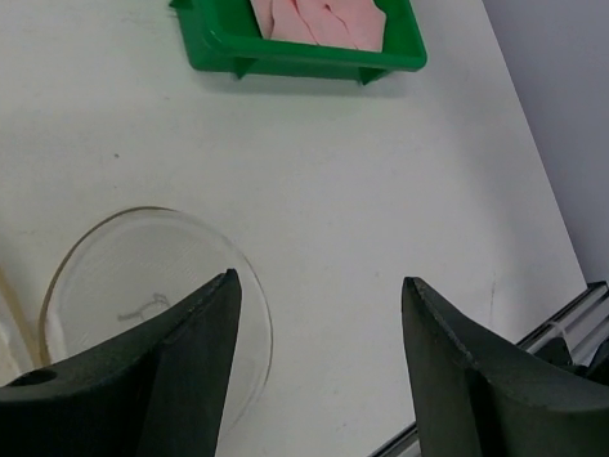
Identify whichever of the spot at pixel column 523, row 197 and the spot at pixel column 4, row 46 lies farther from the camera.
A) the spot at pixel column 4, row 46 B) the spot at pixel column 523, row 197
-> B
Give me the range from the camera to the spot at pixel column 168, row 354.
A) 9 centimeters B) 18 centimeters
-> A
Range to the spot at pixel column 501, row 424?
A) 6 centimeters B) 3 centimeters C) 13 centimeters
-> A
